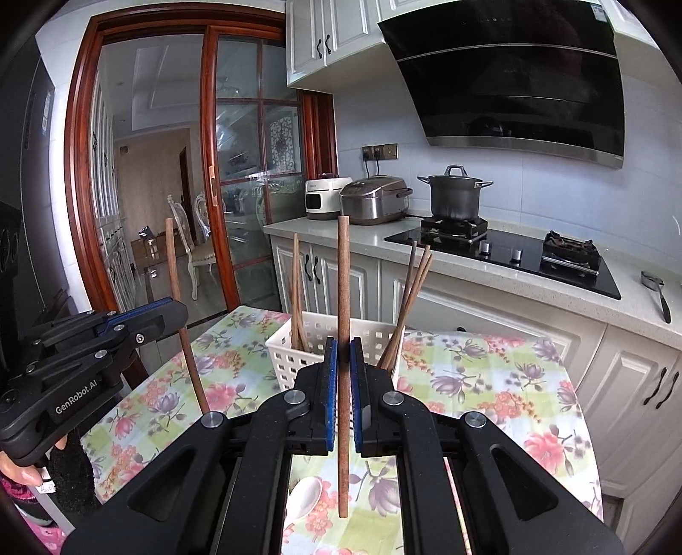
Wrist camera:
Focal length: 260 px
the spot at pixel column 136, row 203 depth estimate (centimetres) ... 389.1
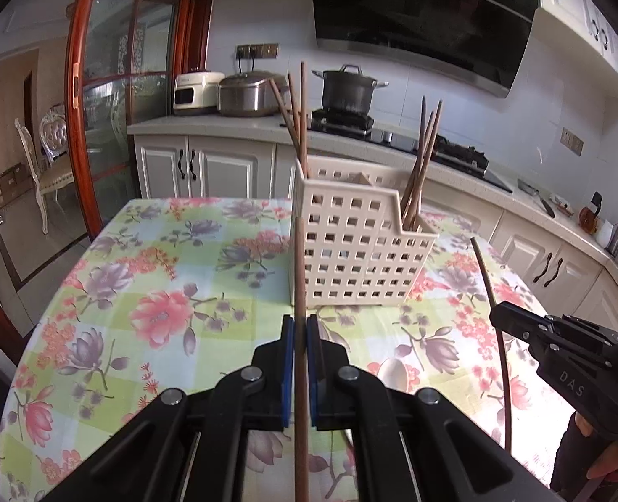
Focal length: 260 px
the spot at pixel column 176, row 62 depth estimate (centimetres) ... 108.1
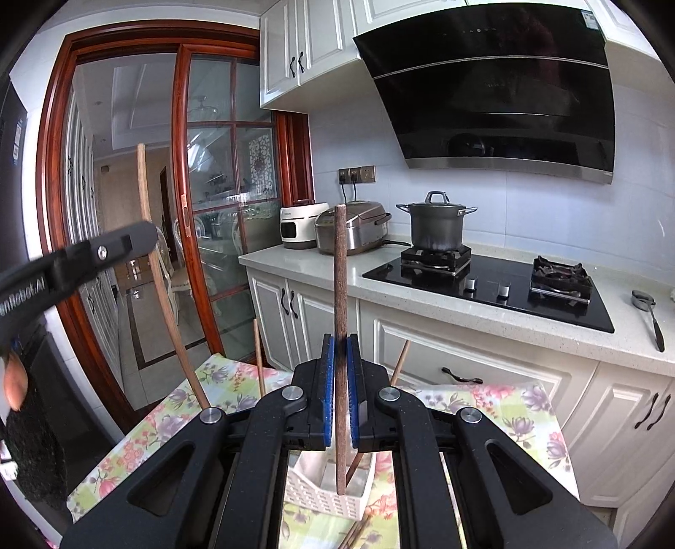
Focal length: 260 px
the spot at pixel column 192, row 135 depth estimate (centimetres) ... 109.3
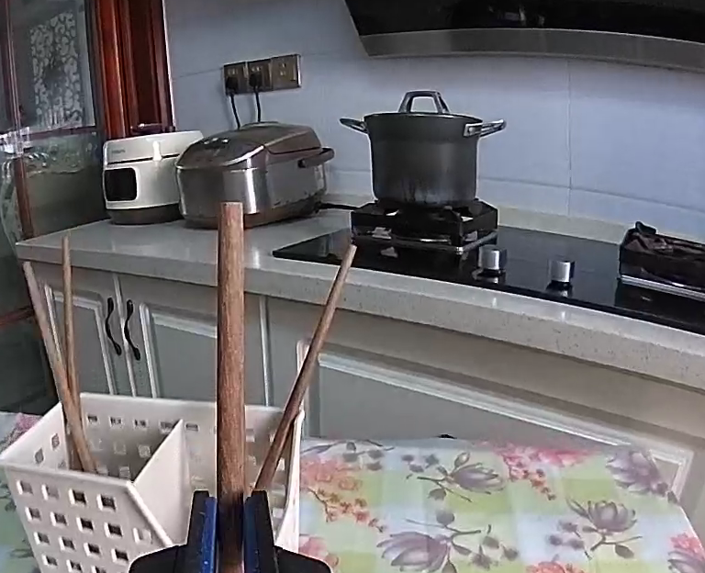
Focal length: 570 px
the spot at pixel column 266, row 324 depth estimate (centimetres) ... 89.0
